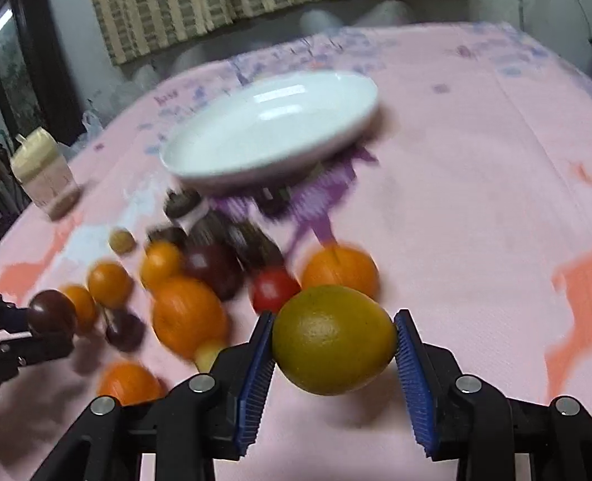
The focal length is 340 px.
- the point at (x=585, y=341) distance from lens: 0.120 metres
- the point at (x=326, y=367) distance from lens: 0.099 metres
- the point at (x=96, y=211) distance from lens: 0.383 metres
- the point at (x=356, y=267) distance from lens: 0.174 metres
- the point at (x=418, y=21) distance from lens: 0.962 metres
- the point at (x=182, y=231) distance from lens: 0.277 metres
